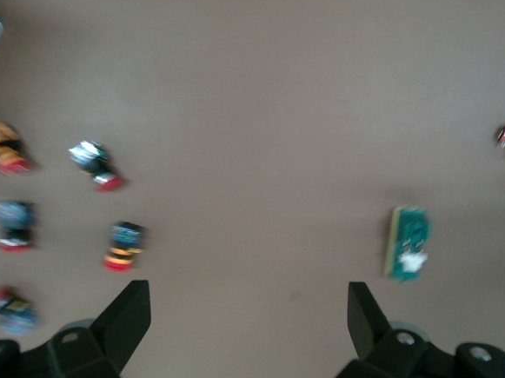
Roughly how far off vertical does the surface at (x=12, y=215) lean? About 82 degrees.
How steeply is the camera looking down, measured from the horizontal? About 82 degrees.
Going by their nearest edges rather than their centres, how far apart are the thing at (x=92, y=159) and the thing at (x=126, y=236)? About 52 mm.
